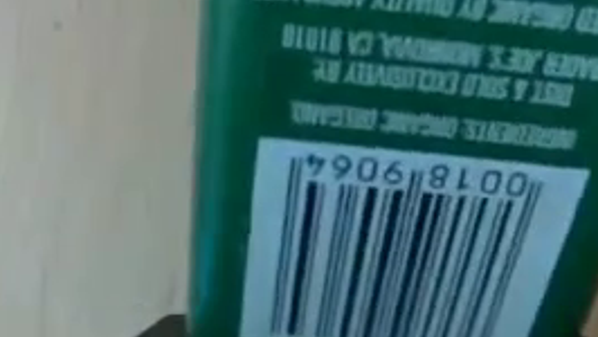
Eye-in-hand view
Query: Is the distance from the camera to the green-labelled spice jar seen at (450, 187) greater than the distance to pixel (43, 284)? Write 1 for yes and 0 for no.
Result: 0
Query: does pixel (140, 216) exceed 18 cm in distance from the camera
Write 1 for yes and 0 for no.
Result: 0
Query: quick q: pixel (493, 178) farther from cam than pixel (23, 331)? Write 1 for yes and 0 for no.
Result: 0
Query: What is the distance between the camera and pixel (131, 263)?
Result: 12.2 cm
